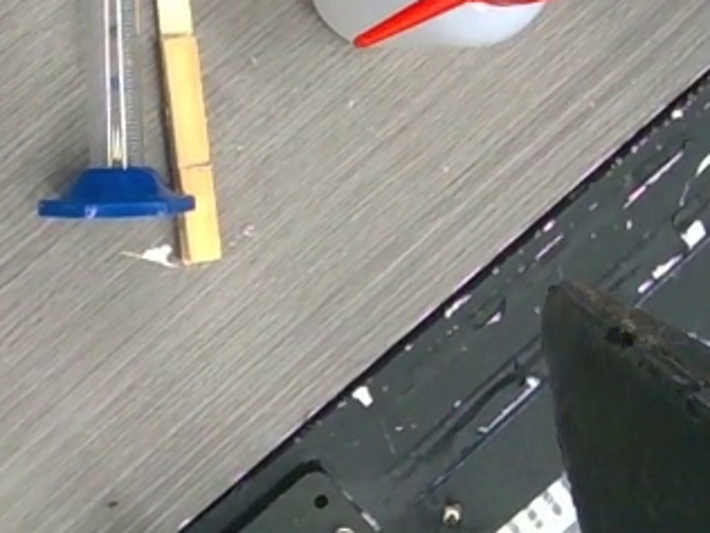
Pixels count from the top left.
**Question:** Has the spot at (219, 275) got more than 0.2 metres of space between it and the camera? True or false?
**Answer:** True

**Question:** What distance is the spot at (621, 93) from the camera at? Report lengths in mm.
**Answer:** 449 millimetres

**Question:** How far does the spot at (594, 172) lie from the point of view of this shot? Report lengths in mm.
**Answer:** 456 millimetres

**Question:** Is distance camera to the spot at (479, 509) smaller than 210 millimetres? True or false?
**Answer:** False

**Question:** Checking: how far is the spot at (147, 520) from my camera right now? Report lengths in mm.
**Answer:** 414 millimetres

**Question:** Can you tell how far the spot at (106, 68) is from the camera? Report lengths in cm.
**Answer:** 34.7 centimetres

